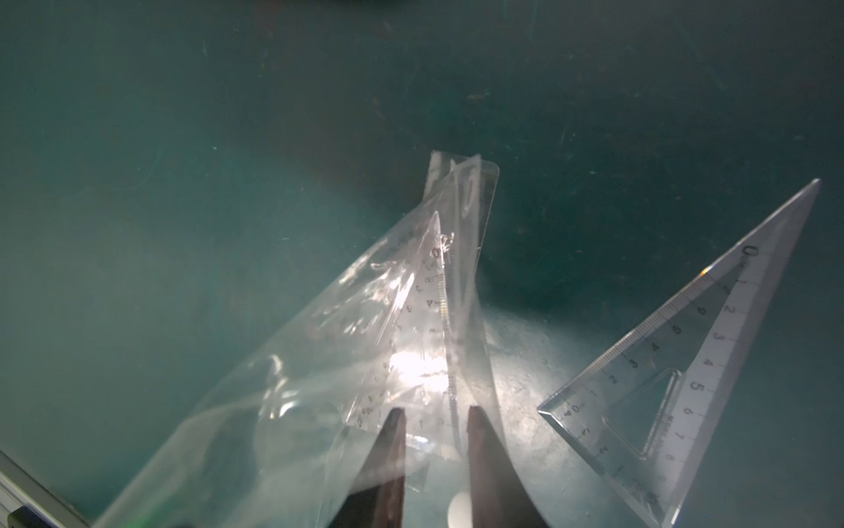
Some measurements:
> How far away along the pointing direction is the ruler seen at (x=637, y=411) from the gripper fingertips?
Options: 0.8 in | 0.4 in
0.8 in
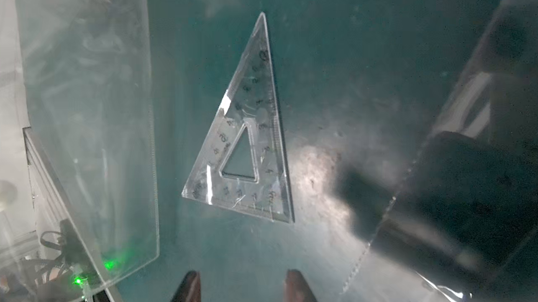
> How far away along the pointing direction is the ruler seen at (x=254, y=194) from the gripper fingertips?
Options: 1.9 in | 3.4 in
1.9 in
